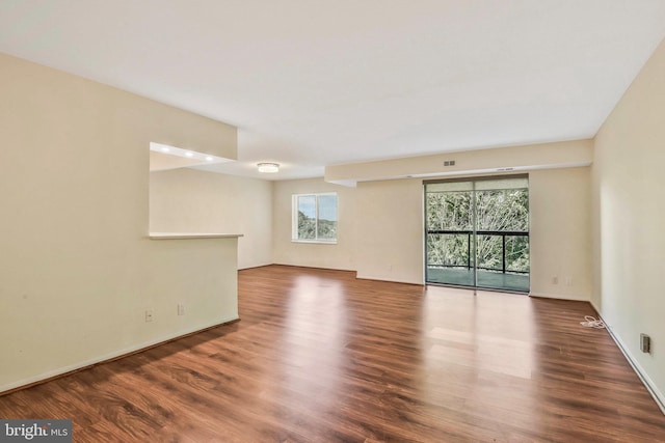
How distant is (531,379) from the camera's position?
2.51 meters

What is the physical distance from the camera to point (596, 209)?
438 cm

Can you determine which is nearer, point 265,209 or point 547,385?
point 547,385

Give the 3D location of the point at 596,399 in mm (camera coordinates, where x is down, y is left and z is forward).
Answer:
(1222, -1808, 2197)

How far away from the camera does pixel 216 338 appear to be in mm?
3389

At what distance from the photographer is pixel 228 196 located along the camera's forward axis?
8.02 m

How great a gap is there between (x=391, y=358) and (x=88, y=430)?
2189mm

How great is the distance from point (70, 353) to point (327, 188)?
6.58m

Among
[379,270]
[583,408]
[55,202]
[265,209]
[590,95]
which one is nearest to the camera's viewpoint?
[583,408]

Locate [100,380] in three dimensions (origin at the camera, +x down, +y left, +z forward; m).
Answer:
(1.22, 1.78, 2.47)

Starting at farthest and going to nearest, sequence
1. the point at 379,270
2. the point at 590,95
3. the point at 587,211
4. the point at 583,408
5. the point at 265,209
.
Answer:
1. the point at 265,209
2. the point at 379,270
3. the point at 587,211
4. the point at 590,95
5. the point at 583,408

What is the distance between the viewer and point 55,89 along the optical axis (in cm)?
252

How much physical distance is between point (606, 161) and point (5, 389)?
5.99 m

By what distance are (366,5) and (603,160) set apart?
382 centimetres

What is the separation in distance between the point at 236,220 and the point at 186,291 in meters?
4.91

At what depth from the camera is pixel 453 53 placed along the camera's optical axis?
88.8 inches

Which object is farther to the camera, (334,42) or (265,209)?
(265,209)

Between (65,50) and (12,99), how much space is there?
54 cm

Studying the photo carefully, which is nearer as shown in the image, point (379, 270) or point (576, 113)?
point (576, 113)

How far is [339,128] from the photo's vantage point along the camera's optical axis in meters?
4.09

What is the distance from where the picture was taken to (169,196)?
261 inches

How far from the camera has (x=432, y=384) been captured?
7.93 ft

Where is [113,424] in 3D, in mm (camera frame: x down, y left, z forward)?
(1220, 1310, 1926)
